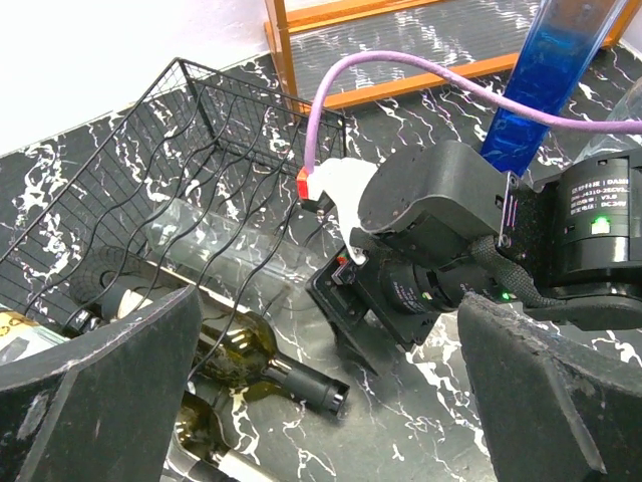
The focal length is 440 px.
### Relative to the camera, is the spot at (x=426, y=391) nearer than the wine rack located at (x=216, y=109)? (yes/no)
yes

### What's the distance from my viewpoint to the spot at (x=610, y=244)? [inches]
~7 in

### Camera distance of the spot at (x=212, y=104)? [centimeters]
~63 cm

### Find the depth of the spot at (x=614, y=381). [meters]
~0.07 m

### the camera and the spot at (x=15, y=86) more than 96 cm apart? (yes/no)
no

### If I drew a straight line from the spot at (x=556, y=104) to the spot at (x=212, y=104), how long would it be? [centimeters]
~45 cm

